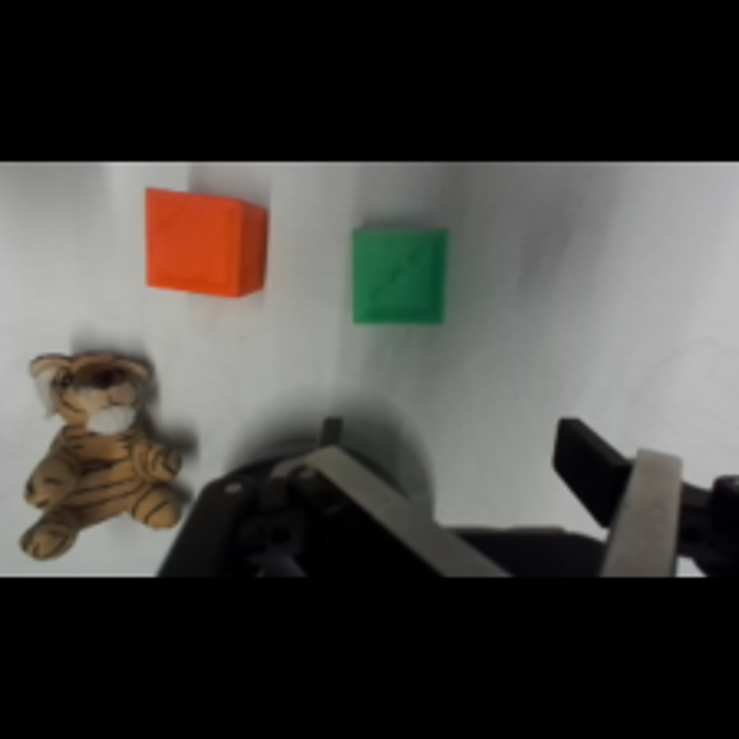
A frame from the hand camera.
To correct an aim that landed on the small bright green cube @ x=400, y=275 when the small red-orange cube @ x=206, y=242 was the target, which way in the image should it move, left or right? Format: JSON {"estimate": "left"}
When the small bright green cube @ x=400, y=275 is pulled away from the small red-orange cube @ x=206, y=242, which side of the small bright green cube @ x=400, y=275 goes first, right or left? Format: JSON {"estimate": "right"}
